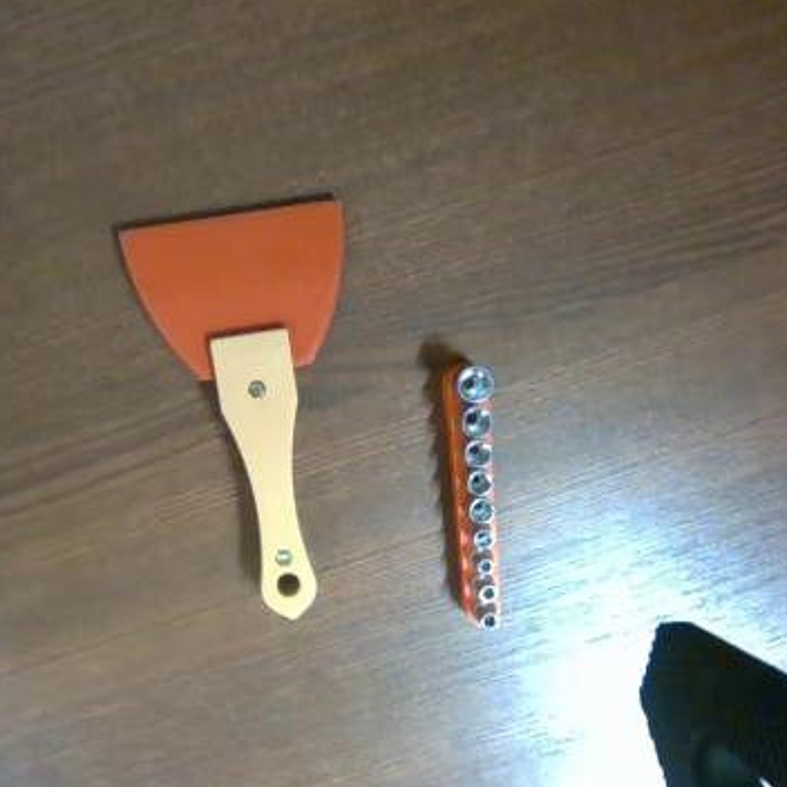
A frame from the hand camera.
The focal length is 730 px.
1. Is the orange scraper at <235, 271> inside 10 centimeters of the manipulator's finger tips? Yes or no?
No
